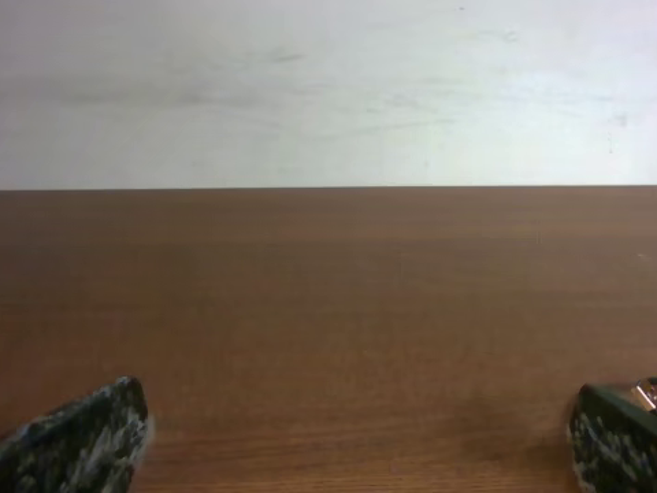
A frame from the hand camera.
Given 1000 millimetres, is point (318, 291) nearer the camera than that? Yes or no? -> yes
Given 400 millimetres, is the plain off-white wall at (367, 82) nearer the camera than that? Yes or no? -> no
Given 100 millimetres, is point (619, 447) nearer the camera than that? Yes or no? -> yes
Given 100 millimetres, is point (459, 456) nearer the camera than that? Yes or no? -> no
Given 800 millimetres, is point (39, 285) nearer the camera than that? Yes or no? -> yes
